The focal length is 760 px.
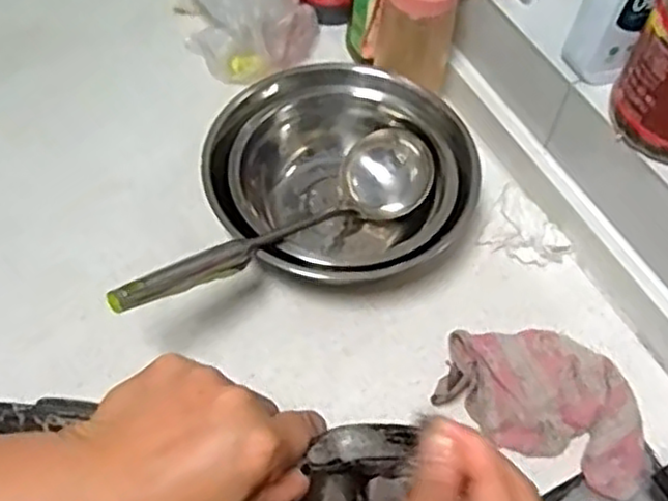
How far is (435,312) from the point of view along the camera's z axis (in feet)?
2.270

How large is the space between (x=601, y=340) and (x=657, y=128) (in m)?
0.194

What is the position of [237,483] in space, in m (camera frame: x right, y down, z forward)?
(-0.041, 0.100, 0.324)

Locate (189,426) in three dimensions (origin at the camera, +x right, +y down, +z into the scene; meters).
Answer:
(-0.062, 0.076, 0.328)

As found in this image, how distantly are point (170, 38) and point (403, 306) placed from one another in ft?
1.394

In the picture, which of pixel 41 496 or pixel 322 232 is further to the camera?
pixel 322 232

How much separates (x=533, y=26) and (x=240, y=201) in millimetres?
324

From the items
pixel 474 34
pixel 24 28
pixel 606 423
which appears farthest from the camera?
pixel 24 28

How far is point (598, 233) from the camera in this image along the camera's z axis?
0.723 meters

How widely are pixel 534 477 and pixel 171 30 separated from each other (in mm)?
619

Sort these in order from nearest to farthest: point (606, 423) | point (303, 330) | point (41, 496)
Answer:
1. point (41, 496)
2. point (606, 423)
3. point (303, 330)

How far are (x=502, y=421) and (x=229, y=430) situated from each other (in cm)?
35.1

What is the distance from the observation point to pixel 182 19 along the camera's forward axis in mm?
899

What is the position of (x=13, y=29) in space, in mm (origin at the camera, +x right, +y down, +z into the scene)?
(-369, -254, 885)

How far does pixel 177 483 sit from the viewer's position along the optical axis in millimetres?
320

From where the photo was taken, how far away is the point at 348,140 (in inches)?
29.73

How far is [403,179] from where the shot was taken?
739mm

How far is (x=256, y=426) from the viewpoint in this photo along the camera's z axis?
329 millimetres

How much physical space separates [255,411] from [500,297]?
41.2cm

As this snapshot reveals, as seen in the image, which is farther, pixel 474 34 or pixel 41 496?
pixel 474 34

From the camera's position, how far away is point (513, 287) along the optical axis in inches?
27.97

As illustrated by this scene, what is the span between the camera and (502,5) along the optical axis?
0.736 m
